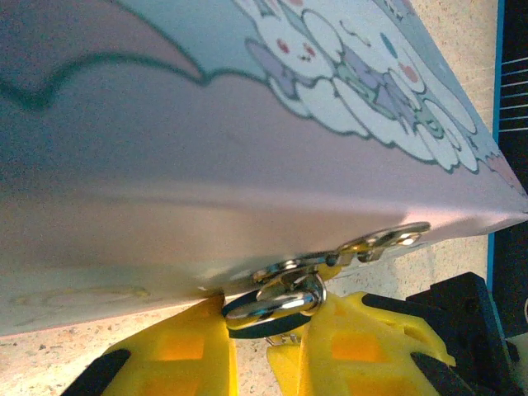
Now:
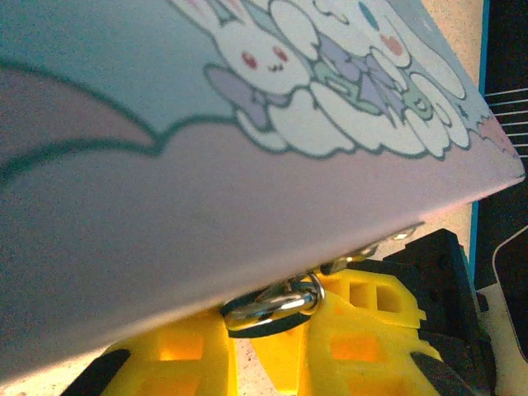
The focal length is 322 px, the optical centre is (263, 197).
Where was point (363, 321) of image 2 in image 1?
moved
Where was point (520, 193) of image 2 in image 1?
out of view
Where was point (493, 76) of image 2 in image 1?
[512, 42]
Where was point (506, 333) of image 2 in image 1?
out of view
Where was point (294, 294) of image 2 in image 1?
moved
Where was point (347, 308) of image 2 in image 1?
moved
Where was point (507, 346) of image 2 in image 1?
out of view
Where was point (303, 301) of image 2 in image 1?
moved
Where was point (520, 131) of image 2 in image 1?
out of view
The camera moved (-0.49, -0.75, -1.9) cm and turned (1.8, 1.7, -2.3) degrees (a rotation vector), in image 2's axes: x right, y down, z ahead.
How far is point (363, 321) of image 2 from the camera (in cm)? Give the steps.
Same point in image 1: it moved, so can't triangulate
Estimated depth ≈ 7.5 cm
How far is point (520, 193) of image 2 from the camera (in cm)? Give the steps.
Same point in image 1: out of view, so can't triangulate
Estimated depth ≈ 53.0 cm
